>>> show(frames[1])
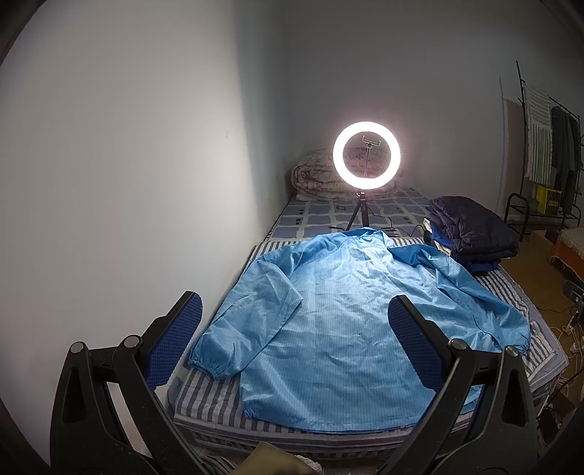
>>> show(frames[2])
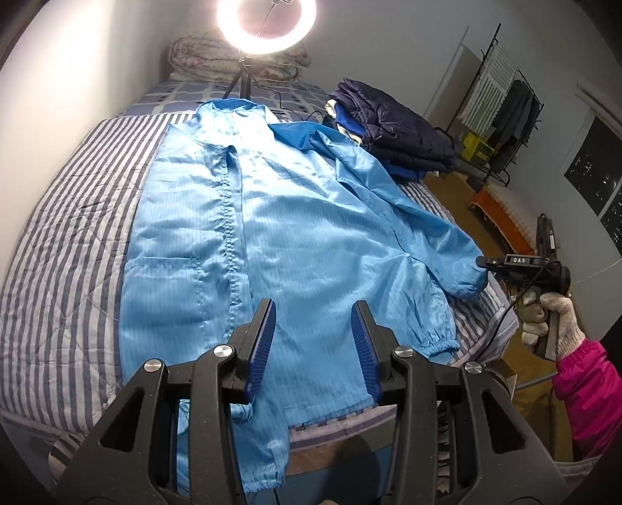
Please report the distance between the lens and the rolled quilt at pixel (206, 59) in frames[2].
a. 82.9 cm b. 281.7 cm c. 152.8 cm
a
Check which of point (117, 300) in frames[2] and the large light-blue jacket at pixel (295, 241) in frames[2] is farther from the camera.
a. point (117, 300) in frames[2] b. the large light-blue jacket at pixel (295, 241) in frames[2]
b
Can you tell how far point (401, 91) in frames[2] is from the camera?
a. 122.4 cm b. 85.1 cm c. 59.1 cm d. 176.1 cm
d
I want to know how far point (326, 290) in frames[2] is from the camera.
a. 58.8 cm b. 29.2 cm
b
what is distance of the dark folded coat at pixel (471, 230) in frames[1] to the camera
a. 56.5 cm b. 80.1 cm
a
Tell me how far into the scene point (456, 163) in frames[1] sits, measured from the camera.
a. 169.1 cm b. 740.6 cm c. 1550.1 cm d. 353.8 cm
a
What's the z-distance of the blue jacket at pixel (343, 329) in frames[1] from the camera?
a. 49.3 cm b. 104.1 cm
a
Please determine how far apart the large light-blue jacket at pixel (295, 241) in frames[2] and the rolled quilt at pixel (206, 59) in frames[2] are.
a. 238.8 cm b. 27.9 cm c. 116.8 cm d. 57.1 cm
c
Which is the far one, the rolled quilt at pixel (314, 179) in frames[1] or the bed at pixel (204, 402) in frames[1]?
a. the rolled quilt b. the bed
a
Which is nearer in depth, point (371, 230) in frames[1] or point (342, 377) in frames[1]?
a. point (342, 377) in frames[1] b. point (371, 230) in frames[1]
a
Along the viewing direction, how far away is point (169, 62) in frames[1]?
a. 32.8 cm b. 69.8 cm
a
